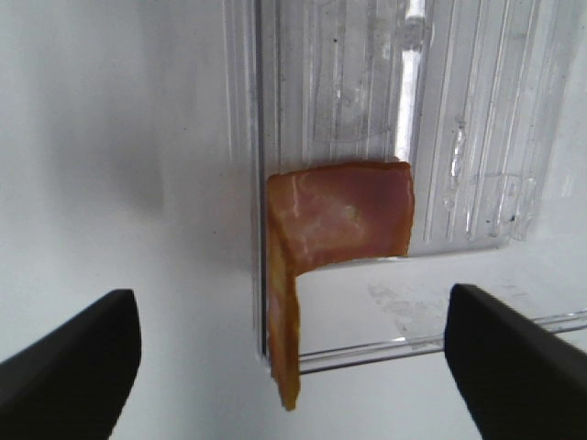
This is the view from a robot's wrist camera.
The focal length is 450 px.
> How far is the spot at column 52, row 45 from me, looking through this camera?
[A] 74 millimetres [B] 139 millimetres
[B]
> Quick one: depth of the spot at column 497, row 127?
[A] 101 millimetres [B] 187 millimetres [C] 54 millimetres [D] 29 millimetres
[B]
> Distance of the spot at column 536, row 46 relative to the spot at column 432, row 30?
[A] 22 millimetres [B] 46 millimetres
[B]
> Work out how far the spot at column 367, row 24 is from the spot at column 57, row 200.
[A] 28 millimetres [B] 123 millimetres [C] 75 millimetres [D] 46 millimetres
[B]
> Taking 100 millimetres as the threshold, is the spot at column 338, row 345 beyond it from the camera?
[A] Yes [B] No
[A]
> What is the direct line distance between the spot at column 338, row 345 and the spot at column 52, row 45?
[A] 162 millimetres [B] 243 millimetres
[A]
> What is the depth value of the spot at column 536, row 46?
[A] 120 millimetres [B] 178 millimetres [C] 82 millimetres
[B]
